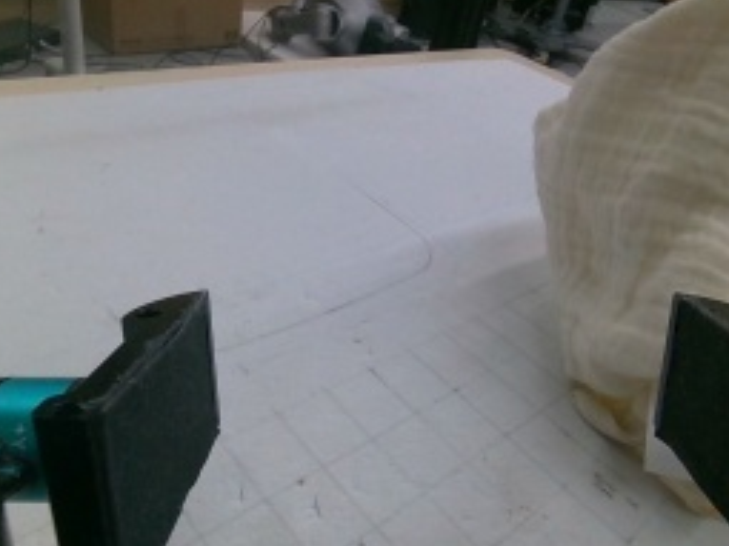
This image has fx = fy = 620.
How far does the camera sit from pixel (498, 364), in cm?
23.3 centimeters
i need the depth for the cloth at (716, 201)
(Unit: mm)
186 millimeters
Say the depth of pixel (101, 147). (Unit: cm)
31.6 centimeters
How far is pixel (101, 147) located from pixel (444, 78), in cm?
30.0 centimeters
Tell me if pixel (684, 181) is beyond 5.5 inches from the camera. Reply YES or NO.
YES
